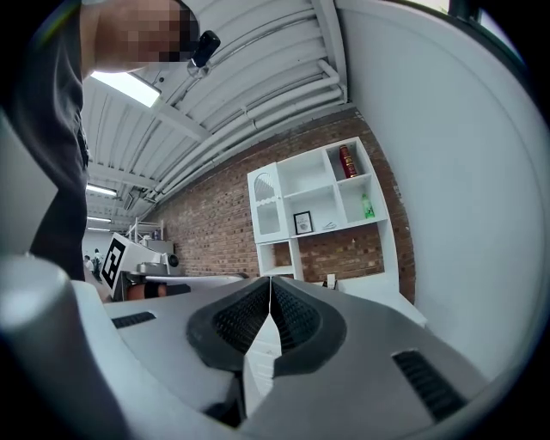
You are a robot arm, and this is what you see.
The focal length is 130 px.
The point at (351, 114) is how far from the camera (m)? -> 1.129 m
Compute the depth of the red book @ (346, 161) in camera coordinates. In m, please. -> 0.841 m
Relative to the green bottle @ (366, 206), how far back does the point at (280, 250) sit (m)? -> 0.387 m
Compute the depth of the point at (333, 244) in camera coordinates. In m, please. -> 1.092 m
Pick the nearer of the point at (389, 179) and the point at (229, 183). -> The point at (389, 179)
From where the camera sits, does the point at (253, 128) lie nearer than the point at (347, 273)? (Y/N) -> N
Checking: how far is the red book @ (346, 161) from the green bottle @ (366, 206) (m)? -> 0.393 m
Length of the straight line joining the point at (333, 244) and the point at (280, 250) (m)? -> 0.513 m
